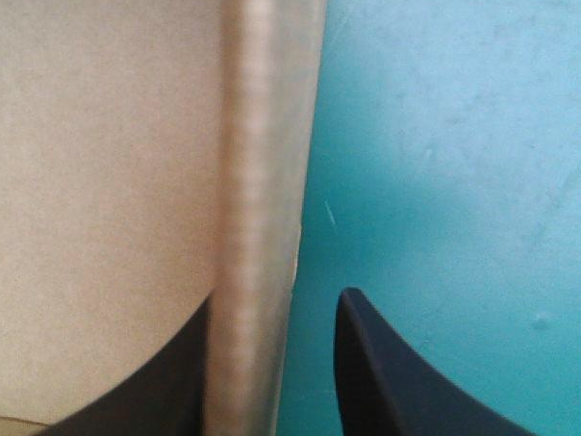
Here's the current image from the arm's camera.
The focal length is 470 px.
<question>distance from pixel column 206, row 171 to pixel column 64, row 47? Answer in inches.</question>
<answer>Somewhere around 2.2 inches.</answer>
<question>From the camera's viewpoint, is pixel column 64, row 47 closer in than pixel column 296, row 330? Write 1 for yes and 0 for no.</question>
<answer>1</answer>
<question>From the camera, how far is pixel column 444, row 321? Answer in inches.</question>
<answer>Maybe 6.3 inches.</answer>
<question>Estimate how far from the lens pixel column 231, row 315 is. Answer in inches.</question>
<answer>Estimated at 4.1 inches.</answer>
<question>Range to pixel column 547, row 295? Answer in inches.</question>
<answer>Its depth is about 6.1 inches.</answer>
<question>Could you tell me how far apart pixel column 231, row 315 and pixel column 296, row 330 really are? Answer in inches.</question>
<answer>I'd say 2.6 inches.</answer>
